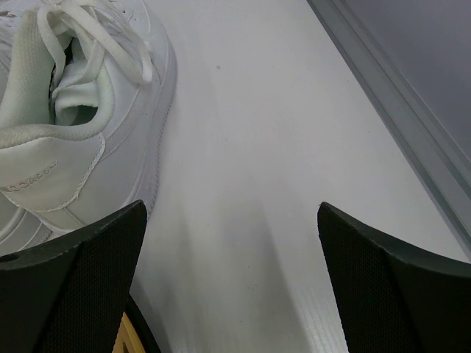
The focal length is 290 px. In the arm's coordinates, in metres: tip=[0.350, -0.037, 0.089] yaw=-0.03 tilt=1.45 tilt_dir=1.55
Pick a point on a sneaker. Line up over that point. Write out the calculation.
Sneaker: at (81, 130)
Spot straight below the gripper: (235, 253)
Error right in the image ≈ -0.076 m
Error up in the image ≈ 0.033 m
Image right, in the arm's axes = (cos(yaw), sin(yaw)) = (cos(-0.03), sin(-0.03)) = (1.000, -0.030)
Image up, in the arm's axes = (-sin(yaw), cos(yaw)) = (0.030, 1.000)
Move = error right × image right + error up × image up = -0.076 × (1.000, -0.030) + 0.033 × (0.030, 1.000) = (-0.075, 0.035) m
New position = tip + move = (0.350, -0.037) + (-0.075, 0.035) = (0.275, -0.002) m
Length of the move = √((-0.075)² + 0.035²) = 0.083 m
Lined up already (within 0.02 m)? 0.083 ≥ 0.02, so no
